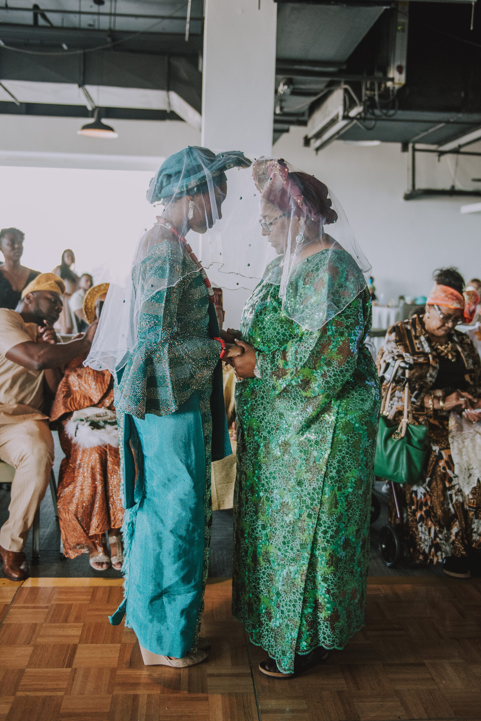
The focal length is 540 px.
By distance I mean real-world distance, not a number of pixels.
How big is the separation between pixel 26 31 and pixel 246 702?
6.71 metres

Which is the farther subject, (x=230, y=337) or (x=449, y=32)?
(x=449, y=32)

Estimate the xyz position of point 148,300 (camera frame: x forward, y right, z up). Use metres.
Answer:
(1.54, -0.26, 0.17)

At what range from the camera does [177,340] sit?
1609 mm

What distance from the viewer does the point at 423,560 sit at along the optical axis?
101 inches

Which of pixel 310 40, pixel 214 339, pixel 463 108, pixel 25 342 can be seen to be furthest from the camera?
pixel 463 108

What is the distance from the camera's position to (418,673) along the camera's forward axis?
1842 mm

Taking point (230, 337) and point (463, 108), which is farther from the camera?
point (463, 108)

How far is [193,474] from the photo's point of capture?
1.66 metres

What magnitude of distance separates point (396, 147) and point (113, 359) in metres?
9.22

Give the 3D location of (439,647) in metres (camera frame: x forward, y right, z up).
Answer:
(1.99, 0.73, -1.05)

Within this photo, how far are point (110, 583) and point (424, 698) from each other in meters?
1.33

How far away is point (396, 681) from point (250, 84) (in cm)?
306

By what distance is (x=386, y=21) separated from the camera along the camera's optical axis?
204 inches

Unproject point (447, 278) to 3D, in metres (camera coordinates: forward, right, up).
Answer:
(2.78, 1.06, 0.42)

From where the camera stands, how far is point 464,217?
32.6 feet

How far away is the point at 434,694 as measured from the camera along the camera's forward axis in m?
1.75

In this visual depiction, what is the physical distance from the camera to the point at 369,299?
172cm

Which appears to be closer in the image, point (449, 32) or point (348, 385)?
point (348, 385)

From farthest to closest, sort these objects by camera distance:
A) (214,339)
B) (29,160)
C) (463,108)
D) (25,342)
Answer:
(29,160) > (463,108) > (25,342) > (214,339)

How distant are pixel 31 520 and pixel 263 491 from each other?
1.22 meters

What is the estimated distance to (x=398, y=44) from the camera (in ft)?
17.2

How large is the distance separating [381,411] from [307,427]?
1.20 meters
